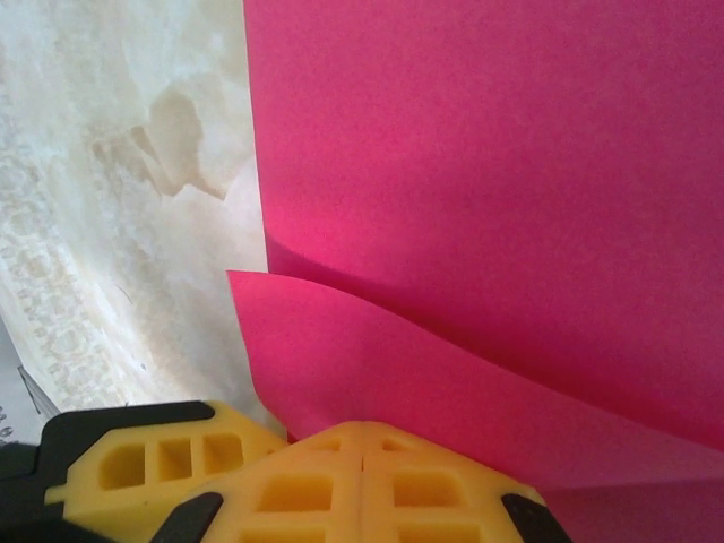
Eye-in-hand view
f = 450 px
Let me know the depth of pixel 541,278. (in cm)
6.3 cm

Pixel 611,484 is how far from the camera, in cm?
6.4 cm

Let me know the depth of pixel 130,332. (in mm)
200 mm

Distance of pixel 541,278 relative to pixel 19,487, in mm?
112 mm

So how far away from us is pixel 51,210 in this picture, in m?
0.218 m

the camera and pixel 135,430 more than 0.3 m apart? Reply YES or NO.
NO

